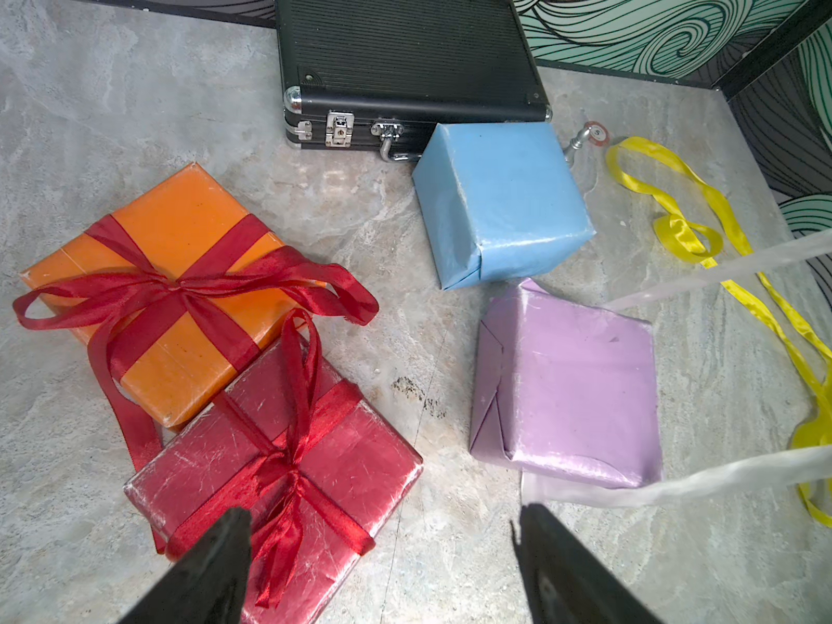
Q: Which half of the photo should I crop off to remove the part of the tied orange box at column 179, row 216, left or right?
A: Left
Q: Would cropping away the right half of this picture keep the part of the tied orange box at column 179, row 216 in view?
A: Yes
